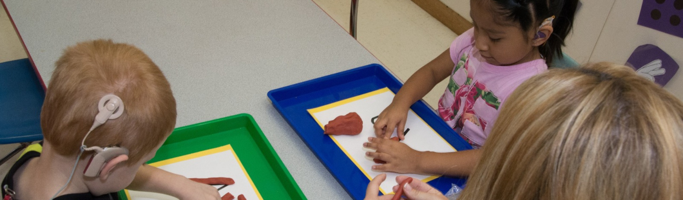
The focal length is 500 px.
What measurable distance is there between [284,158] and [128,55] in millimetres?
397

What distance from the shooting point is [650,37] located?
2031 mm

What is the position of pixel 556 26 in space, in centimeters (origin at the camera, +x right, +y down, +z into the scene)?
(46, -16, 108)

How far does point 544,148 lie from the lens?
56 centimetres

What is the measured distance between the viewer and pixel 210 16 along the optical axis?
4.88ft

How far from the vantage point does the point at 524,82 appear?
0.64 m

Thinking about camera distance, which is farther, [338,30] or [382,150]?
[338,30]

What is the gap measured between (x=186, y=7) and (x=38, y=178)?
2.74 ft

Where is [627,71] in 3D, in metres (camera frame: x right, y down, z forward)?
(0.34, -0.03, 0.59)

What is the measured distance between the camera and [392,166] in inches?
38.9

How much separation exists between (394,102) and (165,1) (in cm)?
81

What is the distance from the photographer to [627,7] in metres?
2.06

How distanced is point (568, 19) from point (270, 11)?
0.86m

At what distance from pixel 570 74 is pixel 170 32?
110 centimetres

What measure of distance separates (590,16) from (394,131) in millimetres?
1563

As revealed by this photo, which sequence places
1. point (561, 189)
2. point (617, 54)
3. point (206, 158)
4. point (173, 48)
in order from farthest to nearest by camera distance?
point (617, 54)
point (173, 48)
point (206, 158)
point (561, 189)

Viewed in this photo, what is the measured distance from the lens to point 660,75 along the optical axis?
2.08m

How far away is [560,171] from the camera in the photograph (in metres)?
0.55

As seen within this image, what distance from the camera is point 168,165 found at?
98 centimetres

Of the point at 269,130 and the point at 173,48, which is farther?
the point at 173,48

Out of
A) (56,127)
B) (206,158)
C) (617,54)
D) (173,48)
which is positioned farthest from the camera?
(617,54)

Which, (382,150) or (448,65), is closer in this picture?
(382,150)

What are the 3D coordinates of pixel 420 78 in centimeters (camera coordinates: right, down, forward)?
(20, -6, 129)
